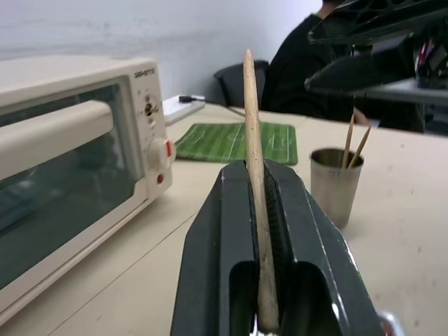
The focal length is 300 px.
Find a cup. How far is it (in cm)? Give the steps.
Location: (336, 186)
Edges: (310, 180), (355, 192)
Apparent span = √((355 − 310)² + (192 − 180)²) = 47 px
Physical span ≈ 5.3 cm
Depth = focal length × physical span / apparent span = 300 × 5.3 / 47 = 33.8 cm
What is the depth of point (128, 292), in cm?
29.0
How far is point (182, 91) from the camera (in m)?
0.877
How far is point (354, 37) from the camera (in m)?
0.149
